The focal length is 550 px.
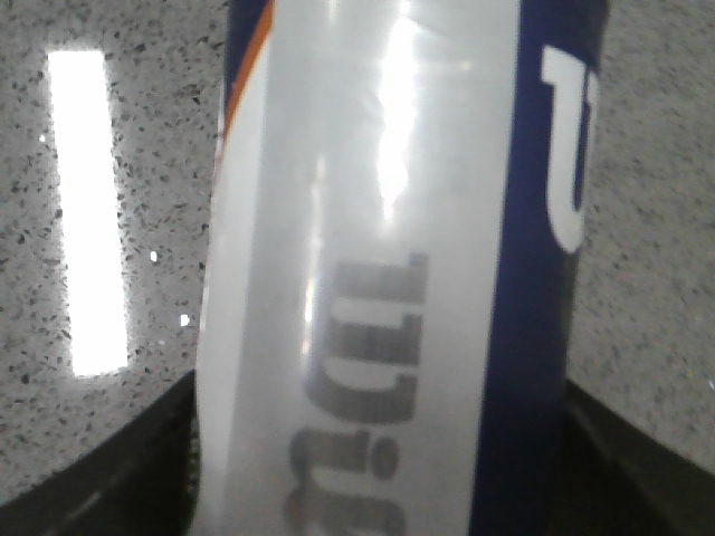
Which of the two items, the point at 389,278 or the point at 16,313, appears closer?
the point at 389,278

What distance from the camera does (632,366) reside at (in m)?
0.220

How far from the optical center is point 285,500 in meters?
0.079

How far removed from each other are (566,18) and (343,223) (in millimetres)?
44

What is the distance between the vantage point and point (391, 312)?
7.8 centimetres

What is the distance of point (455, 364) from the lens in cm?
8.0

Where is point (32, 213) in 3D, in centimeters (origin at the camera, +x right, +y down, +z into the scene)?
(-10.3, -1.3, 17.2)

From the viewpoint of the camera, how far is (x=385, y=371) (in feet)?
0.257

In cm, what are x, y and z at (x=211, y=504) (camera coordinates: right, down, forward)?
(-2.3, 3.7, 8.3)

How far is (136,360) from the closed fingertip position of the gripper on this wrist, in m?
0.094

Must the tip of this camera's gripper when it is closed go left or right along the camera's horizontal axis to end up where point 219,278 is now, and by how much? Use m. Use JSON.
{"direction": "left", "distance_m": 0.023}

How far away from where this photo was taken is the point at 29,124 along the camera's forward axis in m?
0.173

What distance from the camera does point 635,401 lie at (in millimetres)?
219

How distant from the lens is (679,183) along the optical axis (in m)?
0.229

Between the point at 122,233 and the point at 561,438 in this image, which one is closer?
the point at 561,438

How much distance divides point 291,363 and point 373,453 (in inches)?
0.69

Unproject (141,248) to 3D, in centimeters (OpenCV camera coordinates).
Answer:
(-7.2, -0.3, 17.9)

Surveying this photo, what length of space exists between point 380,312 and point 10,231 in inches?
5.73

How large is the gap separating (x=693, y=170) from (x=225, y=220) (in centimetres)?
21.8

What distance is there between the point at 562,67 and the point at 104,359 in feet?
0.518

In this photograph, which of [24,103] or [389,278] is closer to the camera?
[389,278]

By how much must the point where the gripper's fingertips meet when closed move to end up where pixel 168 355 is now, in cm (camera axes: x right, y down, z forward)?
(-6.4, 0.1, 6.2)

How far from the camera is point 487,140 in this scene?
0.079 metres

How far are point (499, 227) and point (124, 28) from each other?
0.158m

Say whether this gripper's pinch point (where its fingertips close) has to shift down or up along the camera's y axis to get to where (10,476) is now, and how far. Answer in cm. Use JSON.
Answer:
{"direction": "down", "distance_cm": 3.5}
